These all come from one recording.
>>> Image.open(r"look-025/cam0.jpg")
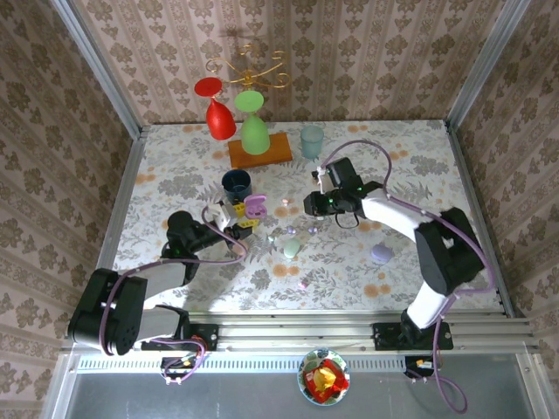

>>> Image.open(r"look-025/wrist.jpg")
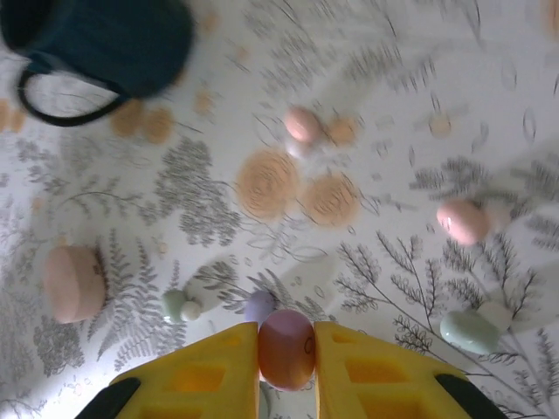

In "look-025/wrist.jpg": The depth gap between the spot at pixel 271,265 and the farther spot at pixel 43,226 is 11.8 centimeters.
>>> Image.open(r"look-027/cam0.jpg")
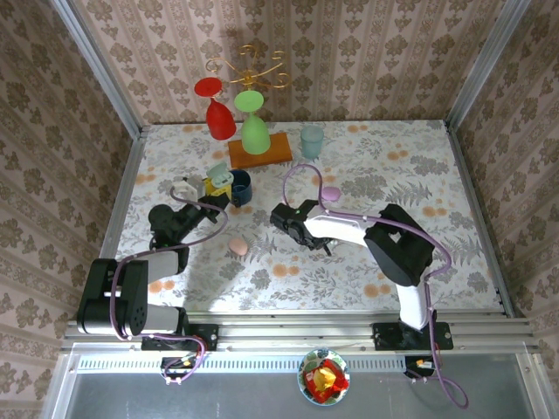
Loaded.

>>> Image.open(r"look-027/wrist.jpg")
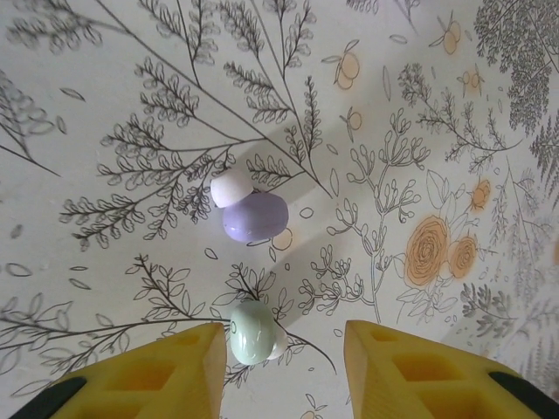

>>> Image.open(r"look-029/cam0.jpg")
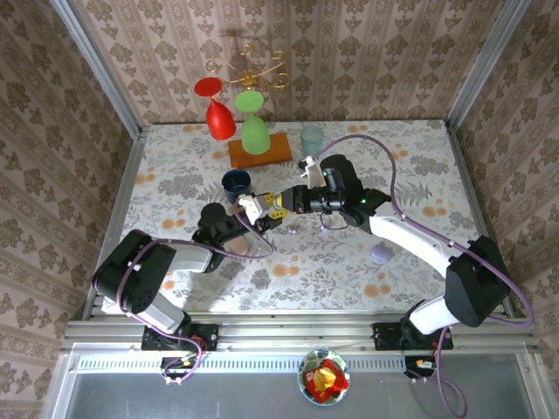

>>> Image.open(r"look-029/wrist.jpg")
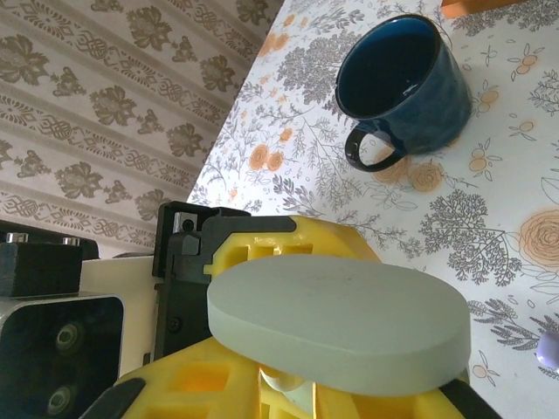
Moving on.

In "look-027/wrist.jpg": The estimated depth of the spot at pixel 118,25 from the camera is 8.4 centimeters.
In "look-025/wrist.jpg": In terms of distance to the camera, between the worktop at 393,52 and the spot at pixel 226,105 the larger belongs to the spot at pixel 226,105.
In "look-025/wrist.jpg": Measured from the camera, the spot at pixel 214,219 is 21.9 centimeters away.
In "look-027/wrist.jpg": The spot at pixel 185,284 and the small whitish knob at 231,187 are 3.5 centimeters apart.
